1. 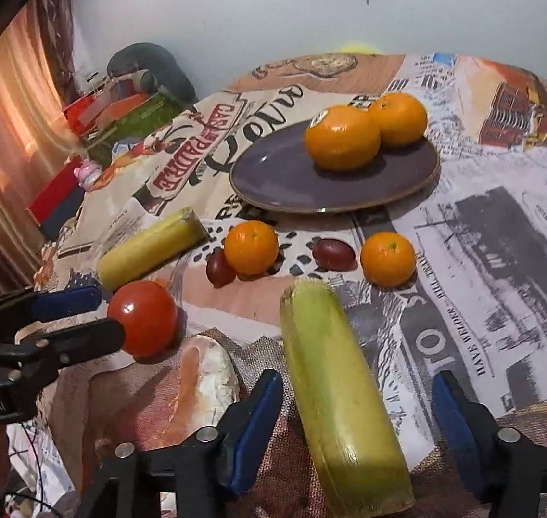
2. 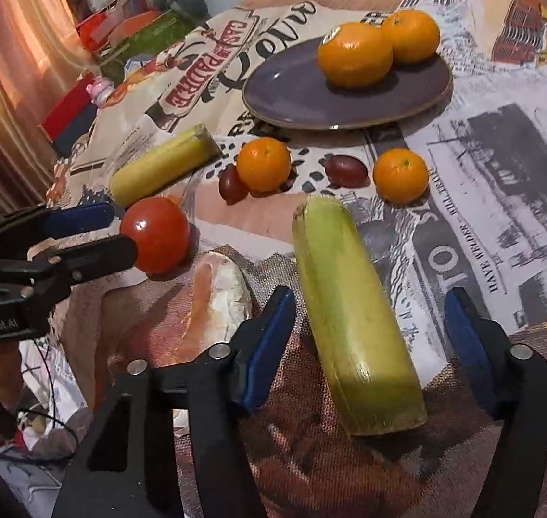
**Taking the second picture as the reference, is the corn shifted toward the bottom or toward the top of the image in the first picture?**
toward the bottom

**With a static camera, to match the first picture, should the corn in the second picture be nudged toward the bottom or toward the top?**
toward the bottom

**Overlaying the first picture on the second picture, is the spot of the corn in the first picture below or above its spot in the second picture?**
below

